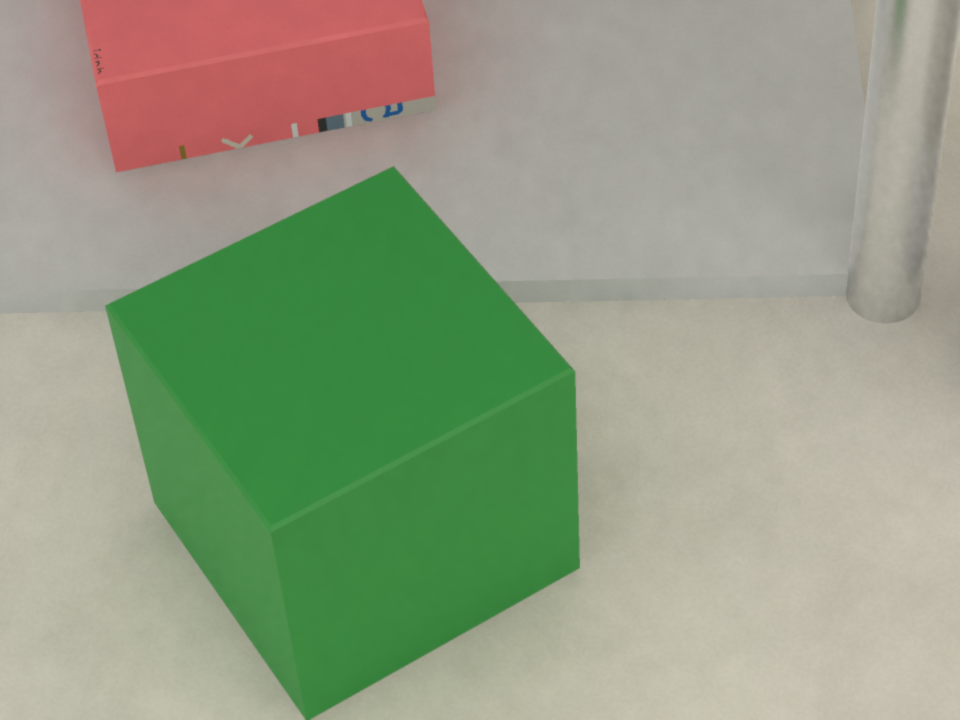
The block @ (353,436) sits 42.3 cm from the camera.
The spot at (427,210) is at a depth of 45.7 cm.
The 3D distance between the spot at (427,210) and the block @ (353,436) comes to 5.5 cm.
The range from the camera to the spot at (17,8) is 58.3 cm.
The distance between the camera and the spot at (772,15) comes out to 57.0 cm.
